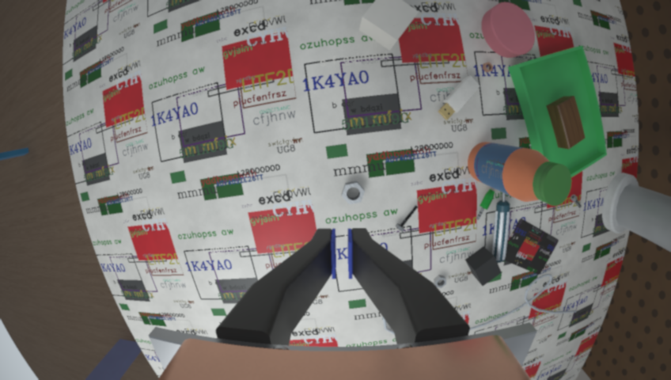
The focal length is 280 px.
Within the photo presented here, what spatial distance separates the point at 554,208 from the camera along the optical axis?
27.8 cm

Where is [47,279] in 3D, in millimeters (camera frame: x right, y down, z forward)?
(-1976, 617, 1149)

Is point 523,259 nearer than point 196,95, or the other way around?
point 196,95

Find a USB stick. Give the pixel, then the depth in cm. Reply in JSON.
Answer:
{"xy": [459, 97], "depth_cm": 24.3}

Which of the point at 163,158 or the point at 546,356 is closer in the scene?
the point at 163,158

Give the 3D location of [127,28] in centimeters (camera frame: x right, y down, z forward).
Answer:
(-24.4, -18.9, 23.1)

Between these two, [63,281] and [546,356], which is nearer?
[546,356]

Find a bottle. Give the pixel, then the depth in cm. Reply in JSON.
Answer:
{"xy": [520, 172], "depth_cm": 18.0}

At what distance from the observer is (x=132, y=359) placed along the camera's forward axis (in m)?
1.093

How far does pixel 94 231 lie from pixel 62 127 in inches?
50.32

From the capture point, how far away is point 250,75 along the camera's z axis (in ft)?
0.817

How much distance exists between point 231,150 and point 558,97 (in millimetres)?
368

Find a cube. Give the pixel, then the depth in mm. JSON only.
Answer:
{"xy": [483, 265], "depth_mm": 265}

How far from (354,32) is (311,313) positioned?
0.994ft

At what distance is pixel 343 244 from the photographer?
0.941ft

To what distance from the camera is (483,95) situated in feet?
0.824

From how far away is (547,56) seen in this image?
0.223 metres

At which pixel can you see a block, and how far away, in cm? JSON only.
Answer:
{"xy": [387, 20], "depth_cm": 20.5}

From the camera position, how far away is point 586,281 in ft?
1.003

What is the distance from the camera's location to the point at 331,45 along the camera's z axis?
9.55 inches

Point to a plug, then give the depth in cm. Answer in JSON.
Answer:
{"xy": [486, 202], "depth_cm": 26.7}

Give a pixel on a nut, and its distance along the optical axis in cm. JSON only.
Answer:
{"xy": [355, 199], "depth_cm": 26.8}

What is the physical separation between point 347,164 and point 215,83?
0.155 m
